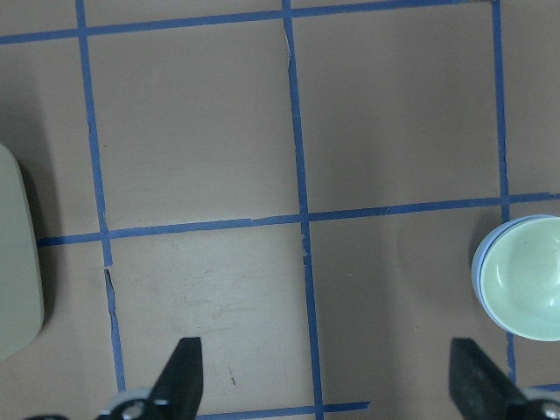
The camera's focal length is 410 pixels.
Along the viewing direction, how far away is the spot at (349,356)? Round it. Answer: 50 centimetres
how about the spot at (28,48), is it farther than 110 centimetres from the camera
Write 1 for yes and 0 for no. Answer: 0
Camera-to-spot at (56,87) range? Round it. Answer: 49 centimetres
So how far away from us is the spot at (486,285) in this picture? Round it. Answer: 46 centimetres
